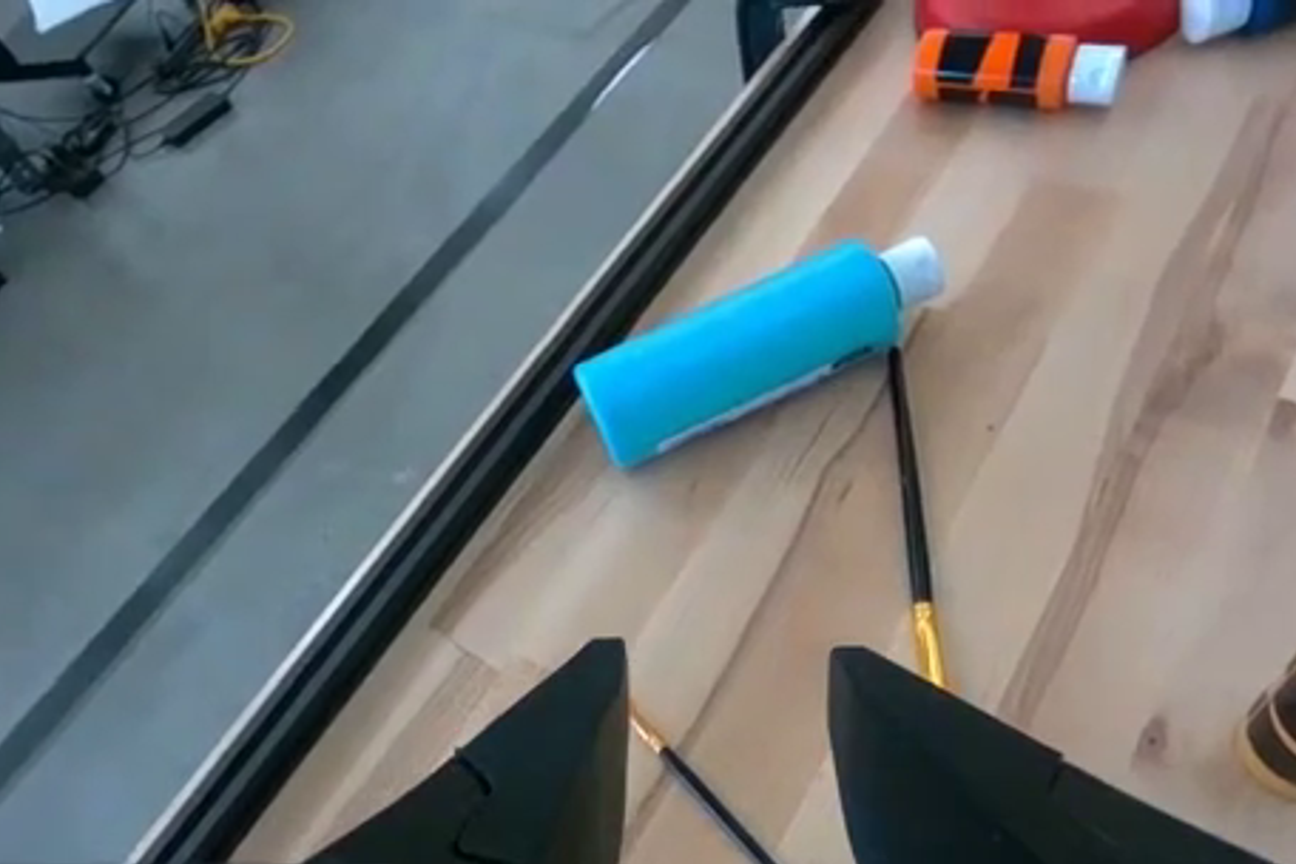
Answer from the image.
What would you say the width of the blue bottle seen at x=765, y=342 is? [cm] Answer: 4.7 cm.
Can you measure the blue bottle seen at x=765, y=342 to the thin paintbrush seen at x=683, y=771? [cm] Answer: 17.5 cm.
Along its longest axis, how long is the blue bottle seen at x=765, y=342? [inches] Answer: 6.3 in.
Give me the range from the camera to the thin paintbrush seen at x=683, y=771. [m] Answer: 0.332 m.
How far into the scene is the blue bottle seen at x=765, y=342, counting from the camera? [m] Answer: 0.382 m.
